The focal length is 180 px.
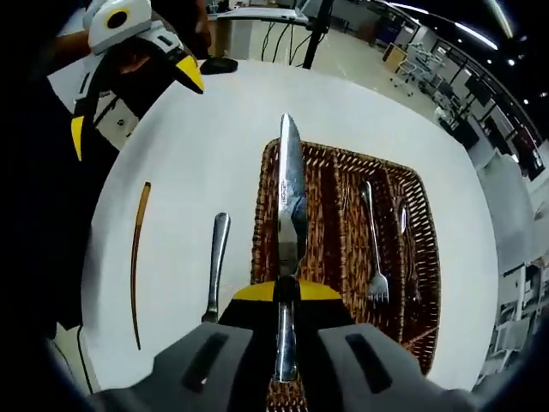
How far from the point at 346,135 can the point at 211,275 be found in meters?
0.33

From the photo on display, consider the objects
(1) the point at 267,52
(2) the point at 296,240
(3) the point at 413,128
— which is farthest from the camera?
(1) the point at 267,52

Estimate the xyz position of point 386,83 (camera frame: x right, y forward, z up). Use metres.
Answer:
(1.848, 2.396, 2.117)

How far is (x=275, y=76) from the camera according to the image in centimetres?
37.7

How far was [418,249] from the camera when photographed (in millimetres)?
221

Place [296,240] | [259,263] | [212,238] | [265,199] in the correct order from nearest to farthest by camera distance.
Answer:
[296,240] < [259,263] < [265,199] < [212,238]

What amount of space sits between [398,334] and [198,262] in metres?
0.25

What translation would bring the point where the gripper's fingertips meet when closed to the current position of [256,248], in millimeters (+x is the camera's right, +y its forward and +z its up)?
(-35, 24, 14)

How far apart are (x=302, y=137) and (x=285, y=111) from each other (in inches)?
2.88

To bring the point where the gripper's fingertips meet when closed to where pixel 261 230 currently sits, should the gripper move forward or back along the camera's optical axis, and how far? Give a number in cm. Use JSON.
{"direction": "forward", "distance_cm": 3.5}

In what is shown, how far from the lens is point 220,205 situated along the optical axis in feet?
0.71

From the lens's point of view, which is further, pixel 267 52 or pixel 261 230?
pixel 267 52

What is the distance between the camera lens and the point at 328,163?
9.20 inches

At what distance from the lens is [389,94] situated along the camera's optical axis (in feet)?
7.16

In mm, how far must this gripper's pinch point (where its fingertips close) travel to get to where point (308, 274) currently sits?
75

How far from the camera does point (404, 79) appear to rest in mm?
2542

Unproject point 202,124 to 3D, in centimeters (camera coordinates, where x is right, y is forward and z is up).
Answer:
(-13.9, 26.7, 12.8)

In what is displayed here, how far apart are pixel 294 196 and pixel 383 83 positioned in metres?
3.47

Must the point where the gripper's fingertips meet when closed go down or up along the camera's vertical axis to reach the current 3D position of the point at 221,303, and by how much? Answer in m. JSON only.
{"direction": "down", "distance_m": 0.059}

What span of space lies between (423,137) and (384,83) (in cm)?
304.7

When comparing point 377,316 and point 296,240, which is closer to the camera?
point 296,240

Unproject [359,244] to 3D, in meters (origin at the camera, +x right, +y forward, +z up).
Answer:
(0.099, 0.219, -0.058)

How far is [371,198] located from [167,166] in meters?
0.30

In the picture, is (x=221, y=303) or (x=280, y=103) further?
(x=280, y=103)

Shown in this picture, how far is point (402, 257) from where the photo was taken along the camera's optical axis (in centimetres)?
17.5

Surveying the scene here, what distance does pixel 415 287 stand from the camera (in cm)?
19.8

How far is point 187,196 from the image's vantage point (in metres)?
0.21
